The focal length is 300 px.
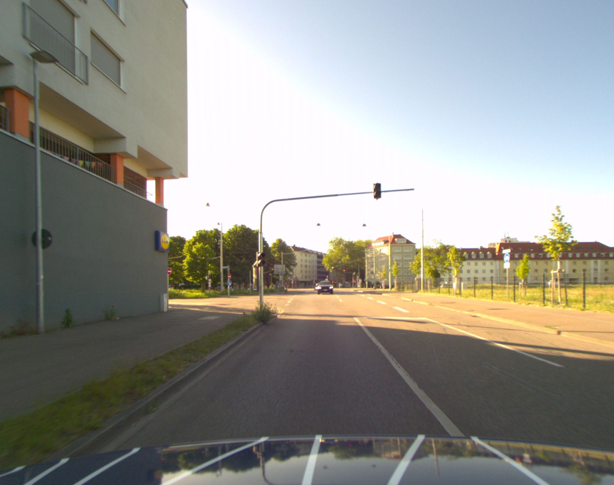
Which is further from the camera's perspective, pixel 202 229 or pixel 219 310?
pixel 202 229

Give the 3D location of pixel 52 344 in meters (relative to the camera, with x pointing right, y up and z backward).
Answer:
(-6.74, -2.73, -8.07)

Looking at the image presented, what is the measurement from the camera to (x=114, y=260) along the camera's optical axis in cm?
1292

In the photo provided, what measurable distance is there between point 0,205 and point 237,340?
7275mm

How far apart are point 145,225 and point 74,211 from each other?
4.11 m

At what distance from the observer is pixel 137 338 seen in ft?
29.3

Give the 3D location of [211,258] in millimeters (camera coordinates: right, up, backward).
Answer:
(-14270, -2608, -46624)

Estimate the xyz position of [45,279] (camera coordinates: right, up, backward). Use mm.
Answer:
(-8087, -1204, -9732)

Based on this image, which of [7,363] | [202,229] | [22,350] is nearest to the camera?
[7,363]

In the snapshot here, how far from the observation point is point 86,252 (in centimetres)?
1144

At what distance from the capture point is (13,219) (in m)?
8.95

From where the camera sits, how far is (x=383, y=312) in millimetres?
15833

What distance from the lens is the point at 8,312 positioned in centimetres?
850

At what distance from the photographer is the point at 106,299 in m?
12.2

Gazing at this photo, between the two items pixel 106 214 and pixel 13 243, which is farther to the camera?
pixel 106 214

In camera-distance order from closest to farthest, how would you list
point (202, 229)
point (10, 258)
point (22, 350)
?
1. point (22, 350)
2. point (10, 258)
3. point (202, 229)

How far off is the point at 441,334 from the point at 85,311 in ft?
40.7

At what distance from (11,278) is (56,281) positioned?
1410 mm

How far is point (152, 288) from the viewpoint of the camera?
15.4 metres

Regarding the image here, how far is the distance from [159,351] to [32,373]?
224 cm

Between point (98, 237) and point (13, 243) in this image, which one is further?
point (98, 237)

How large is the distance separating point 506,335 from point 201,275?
151 ft

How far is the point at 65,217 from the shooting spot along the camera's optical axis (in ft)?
35.1
